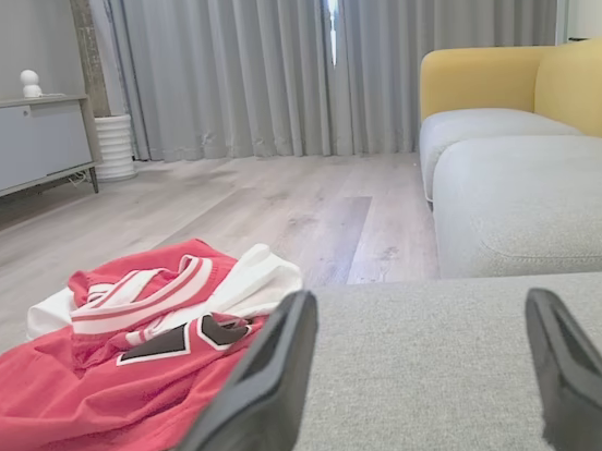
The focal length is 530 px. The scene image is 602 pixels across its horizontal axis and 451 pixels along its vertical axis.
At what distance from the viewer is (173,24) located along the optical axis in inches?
153.60

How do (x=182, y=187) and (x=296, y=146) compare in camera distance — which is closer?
(x=182, y=187)

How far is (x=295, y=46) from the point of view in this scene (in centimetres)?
378.7

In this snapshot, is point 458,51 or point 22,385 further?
point 458,51

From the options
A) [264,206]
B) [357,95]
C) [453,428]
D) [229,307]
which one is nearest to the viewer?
[453,428]

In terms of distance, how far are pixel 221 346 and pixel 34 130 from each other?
101.73 inches

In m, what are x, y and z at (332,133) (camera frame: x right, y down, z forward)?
(0.233, -0.652, 3.877)

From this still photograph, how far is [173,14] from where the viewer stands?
3.888 meters

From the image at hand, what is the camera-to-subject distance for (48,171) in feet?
8.936

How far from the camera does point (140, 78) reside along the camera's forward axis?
13.258 feet

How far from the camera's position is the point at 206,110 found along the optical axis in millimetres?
4003

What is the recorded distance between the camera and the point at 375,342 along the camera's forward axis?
382mm

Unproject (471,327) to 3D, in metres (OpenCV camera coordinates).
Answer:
(0.127, 0.077, 0.382)

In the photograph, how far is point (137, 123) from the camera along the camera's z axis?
13.505 feet

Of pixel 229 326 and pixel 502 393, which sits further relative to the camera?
pixel 229 326

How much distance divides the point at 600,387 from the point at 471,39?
12.604 feet

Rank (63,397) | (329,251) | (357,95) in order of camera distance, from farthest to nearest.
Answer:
(357,95) → (329,251) → (63,397)

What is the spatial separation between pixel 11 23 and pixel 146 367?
323.5 cm

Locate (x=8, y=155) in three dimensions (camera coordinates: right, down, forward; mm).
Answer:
(-1174, -281, 2481)

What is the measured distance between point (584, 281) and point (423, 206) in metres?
1.850

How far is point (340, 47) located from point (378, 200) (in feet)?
5.576

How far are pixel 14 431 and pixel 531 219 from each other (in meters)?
0.660

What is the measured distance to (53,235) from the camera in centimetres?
232.0
